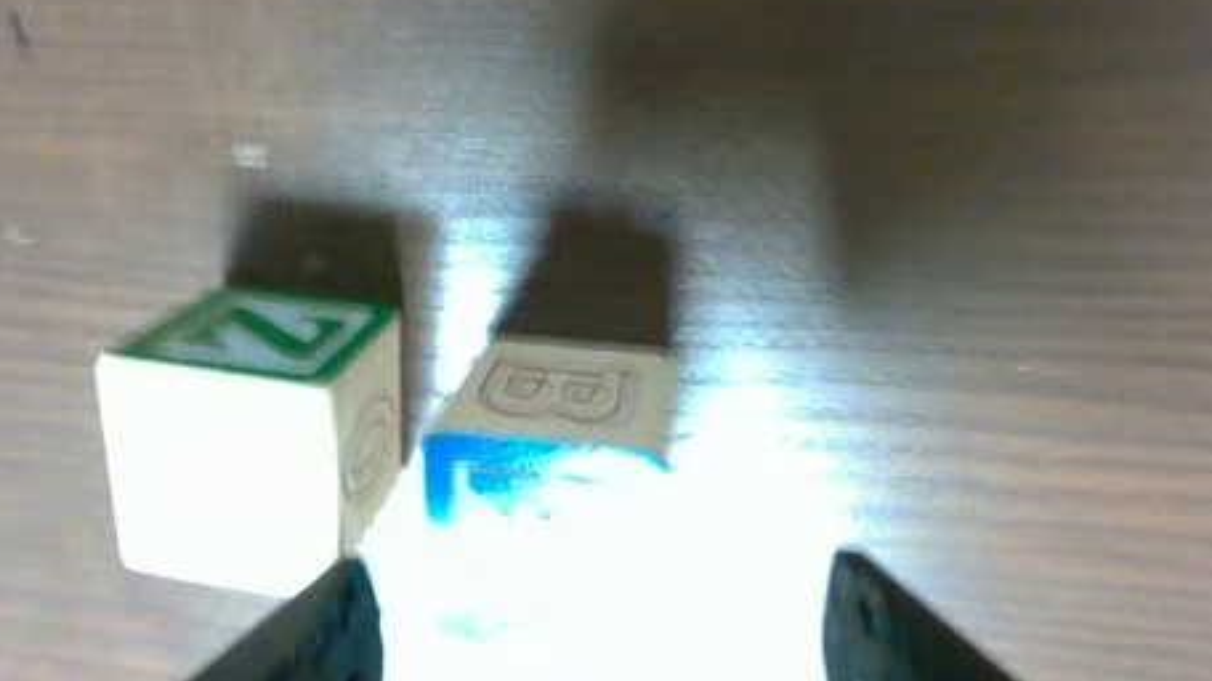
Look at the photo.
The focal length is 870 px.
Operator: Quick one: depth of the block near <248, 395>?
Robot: It's roughly 0.104m from the lens.
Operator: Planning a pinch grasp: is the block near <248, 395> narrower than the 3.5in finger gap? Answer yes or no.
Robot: yes
